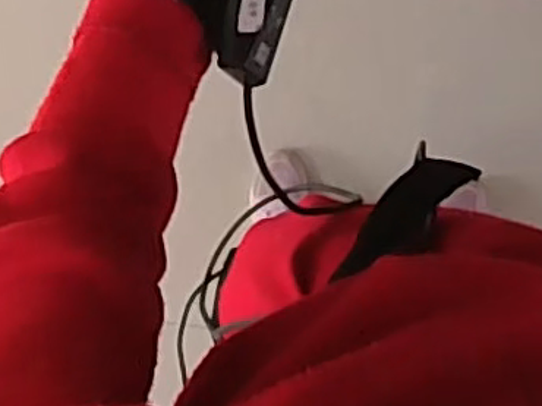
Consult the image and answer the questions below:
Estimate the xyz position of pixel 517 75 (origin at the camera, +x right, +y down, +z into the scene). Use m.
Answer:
(0.407, -0.210, 1.394)

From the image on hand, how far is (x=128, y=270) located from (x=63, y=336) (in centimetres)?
5.5

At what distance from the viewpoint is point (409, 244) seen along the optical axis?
466mm

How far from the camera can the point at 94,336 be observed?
30.2cm

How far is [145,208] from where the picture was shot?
39.9 centimetres

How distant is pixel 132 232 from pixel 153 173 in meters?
0.053

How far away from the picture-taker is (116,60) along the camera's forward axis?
1.389 feet

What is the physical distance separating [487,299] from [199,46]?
217 millimetres

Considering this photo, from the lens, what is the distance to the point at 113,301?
1.054 feet

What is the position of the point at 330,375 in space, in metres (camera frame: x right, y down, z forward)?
(0.019, 0.055, 0.275)

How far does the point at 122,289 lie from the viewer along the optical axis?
332mm

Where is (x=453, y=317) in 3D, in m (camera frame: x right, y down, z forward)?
(0.069, 0.043, 0.321)

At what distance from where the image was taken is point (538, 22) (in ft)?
4.465

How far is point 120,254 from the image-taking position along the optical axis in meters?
0.349

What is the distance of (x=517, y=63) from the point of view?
1.389 meters
